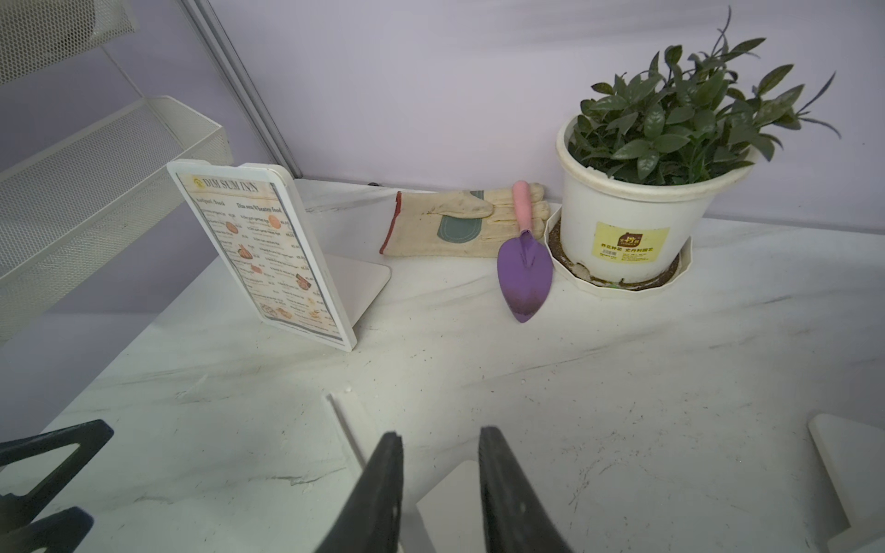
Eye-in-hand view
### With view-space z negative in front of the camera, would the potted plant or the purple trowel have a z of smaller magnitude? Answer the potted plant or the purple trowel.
the potted plant

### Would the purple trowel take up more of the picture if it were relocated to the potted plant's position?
yes

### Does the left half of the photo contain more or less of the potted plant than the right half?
less

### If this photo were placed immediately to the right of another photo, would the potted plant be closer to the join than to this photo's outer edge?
no

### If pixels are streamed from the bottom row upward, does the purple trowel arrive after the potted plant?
no

